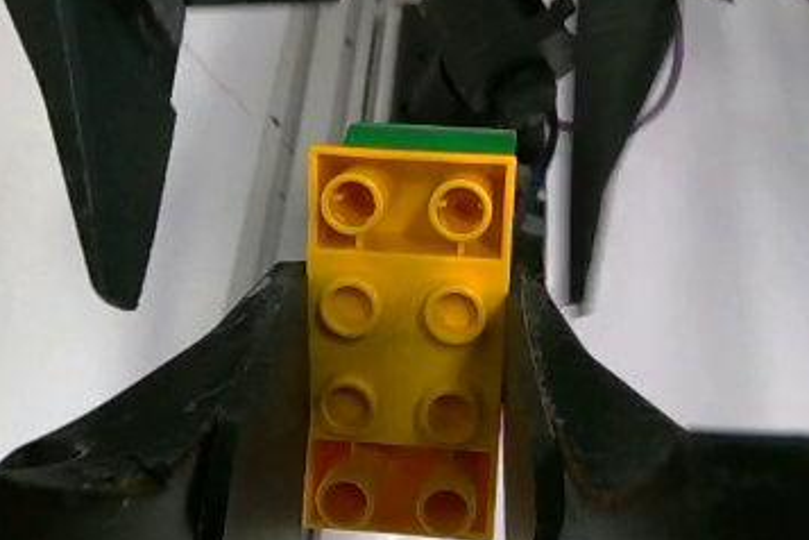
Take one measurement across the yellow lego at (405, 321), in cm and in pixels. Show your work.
True span ≈ 6.1 cm
Edge pixels: (395, 532), (414, 149)
Apparent span = √((414 − 395)² + (532 − 149)²) = 383 px
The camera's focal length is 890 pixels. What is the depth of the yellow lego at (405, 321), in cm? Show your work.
Depth = focal length × true span / apparent span = 890 × 6.1 / 383 = 14.2 cm
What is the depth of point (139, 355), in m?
0.432
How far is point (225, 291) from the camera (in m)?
0.467
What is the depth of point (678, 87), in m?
0.710
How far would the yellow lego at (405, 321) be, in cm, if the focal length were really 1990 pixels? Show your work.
Depth = focal length × true span / apparent span = 1990 × 6.1 / 383 = 31.7 cm
